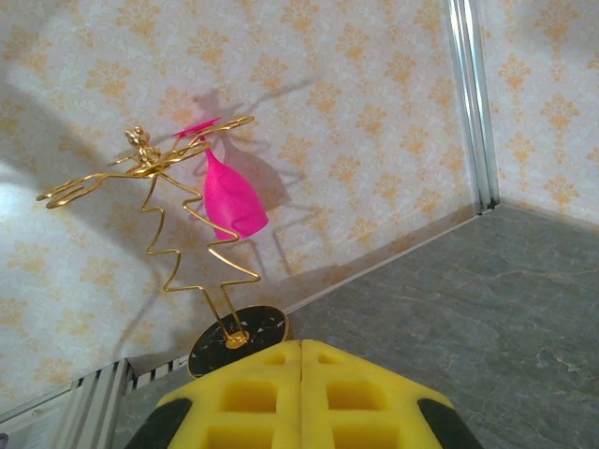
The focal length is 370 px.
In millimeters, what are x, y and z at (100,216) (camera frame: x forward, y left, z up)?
(539, 301, 7)

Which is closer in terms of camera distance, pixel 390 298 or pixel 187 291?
pixel 390 298

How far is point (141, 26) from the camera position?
0.484 metres

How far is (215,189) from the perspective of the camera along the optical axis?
506 millimetres

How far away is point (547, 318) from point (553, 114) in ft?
1.010

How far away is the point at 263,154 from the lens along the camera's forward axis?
58.3 cm

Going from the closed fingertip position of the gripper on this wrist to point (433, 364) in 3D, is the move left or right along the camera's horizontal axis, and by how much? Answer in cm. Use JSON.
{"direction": "right", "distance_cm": 14.5}

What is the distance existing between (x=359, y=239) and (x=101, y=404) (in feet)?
1.593

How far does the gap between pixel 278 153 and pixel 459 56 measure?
1.148ft

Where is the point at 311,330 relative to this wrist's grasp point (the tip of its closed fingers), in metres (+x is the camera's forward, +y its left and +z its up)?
(0.429, -0.011, -0.121)

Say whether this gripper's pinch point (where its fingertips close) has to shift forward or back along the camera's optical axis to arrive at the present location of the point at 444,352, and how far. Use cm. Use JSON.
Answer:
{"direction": "forward", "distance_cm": 32.1}

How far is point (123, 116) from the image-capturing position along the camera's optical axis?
50.9 centimetres

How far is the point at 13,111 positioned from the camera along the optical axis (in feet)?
1.546

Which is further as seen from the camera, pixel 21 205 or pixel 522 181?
pixel 522 181

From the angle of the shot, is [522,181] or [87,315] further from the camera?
[522,181]

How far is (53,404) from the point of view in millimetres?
558

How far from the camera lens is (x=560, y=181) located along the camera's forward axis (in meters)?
0.565

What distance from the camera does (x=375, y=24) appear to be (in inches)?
22.53

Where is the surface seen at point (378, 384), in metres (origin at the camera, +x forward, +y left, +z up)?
(0.069, -0.014, -0.031)

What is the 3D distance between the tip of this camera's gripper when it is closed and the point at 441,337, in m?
0.394

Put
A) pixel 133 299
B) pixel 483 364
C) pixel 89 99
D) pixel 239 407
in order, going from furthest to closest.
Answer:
pixel 133 299
pixel 89 99
pixel 483 364
pixel 239 407

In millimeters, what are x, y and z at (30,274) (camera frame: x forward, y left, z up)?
(535, 403, -78)

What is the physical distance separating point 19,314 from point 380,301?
54.2 centimetres

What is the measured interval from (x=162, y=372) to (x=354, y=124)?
1.656 ft

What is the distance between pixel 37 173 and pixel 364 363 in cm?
57.5

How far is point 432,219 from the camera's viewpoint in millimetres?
716

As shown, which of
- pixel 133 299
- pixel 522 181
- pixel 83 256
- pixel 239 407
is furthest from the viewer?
pixel 522 181
